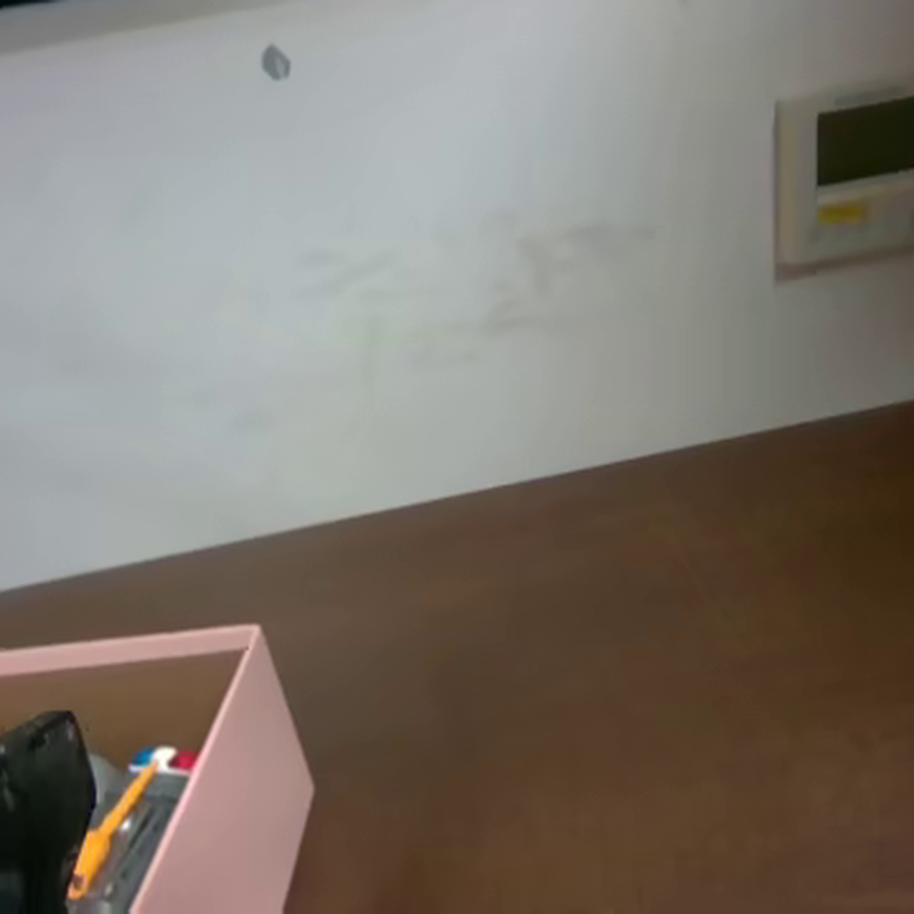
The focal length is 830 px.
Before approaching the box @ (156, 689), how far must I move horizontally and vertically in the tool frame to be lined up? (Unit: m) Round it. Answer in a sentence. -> The sideways and vertical offset from the gripper's axis to the box @ (156, 689) is 0.15 metres left and 0.18 metres down.
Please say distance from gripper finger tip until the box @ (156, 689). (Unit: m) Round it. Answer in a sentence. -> The gap from the gripper tips to the box is around 0.32 metres.
